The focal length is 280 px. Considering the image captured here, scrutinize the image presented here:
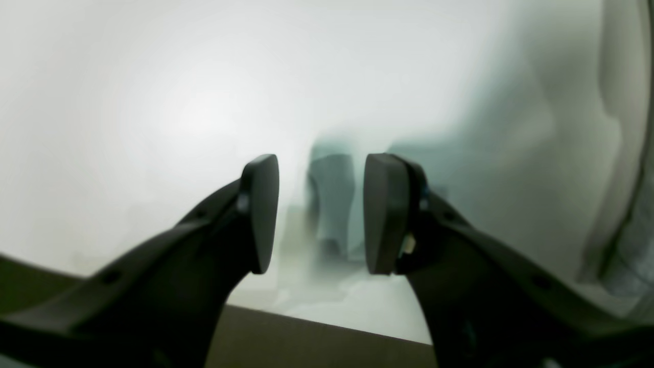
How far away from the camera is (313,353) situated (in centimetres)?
17.6

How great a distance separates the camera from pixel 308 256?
16.3cm

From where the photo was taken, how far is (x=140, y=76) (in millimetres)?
141

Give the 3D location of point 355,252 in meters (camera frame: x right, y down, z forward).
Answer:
(0.014, 0.038, 0.161)

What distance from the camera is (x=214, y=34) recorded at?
13.4cm

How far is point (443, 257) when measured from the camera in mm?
77

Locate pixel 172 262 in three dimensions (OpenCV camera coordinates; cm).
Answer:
(-3.7, 1.7, 6.3)

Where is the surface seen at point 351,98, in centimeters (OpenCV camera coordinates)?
(0.9, -4.5, 14.0)

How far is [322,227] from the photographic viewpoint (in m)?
0.158

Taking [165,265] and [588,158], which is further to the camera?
[588,158]

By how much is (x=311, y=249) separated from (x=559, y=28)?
0.165 meters

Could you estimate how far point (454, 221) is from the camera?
0.263ft

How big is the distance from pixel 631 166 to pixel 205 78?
22.5 centimetres

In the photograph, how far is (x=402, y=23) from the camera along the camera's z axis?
129 mm

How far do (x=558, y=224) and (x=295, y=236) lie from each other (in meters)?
0.147

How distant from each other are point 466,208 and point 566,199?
0.175 feet

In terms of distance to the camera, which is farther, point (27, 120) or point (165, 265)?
point (27, 120)

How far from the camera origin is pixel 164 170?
6.05 inches

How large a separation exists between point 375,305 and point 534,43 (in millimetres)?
161

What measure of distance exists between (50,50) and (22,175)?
0.075m

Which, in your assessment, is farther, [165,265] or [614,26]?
[614,26]
